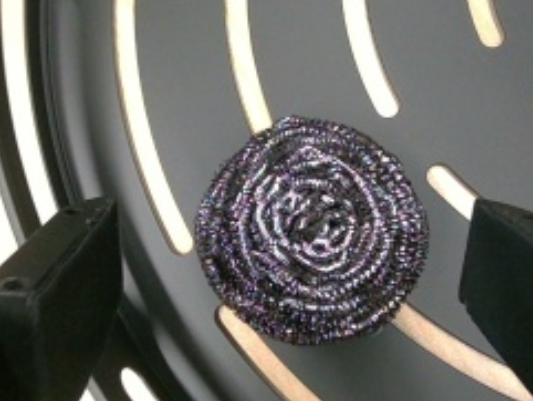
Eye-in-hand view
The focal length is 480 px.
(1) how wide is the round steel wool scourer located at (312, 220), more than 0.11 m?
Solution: no
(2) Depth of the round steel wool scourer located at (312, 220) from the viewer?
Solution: about 0.118 m
